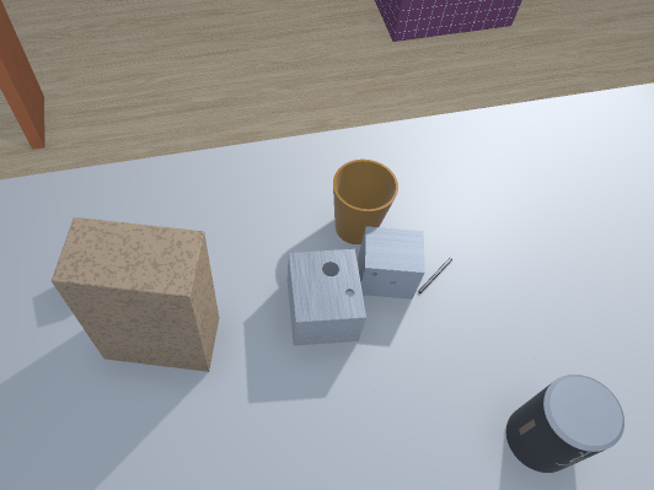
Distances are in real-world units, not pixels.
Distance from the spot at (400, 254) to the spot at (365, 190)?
Around 11.8 cm
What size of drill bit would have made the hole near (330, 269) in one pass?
Around 2.0 cm
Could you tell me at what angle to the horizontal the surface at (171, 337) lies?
Around 90°
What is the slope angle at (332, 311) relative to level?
Around 0°
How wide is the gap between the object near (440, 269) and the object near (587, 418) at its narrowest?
Around 17.3 cm
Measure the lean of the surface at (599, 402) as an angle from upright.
Around 90°
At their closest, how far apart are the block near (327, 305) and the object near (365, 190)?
Around 4.0 cm
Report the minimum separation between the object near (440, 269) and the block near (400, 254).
Around 0.7 cm
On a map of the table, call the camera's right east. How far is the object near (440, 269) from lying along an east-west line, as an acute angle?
Around 49°
